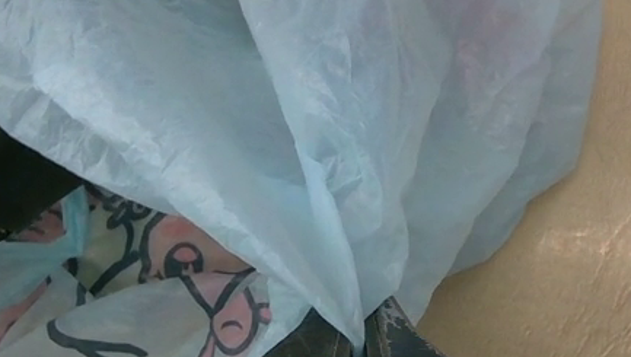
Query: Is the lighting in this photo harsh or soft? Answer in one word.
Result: Soft
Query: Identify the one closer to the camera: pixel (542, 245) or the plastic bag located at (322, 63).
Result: the plastic bag located at (322, 63)
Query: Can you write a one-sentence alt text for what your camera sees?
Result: A pale blue plastic bag is gathered at the gripper's tips, beside another bag printed with pink cartoon-like drawings, above a tan surface.
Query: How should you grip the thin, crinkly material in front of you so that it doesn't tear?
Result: Pinch gathered folds gently
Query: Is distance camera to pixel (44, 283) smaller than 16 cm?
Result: no
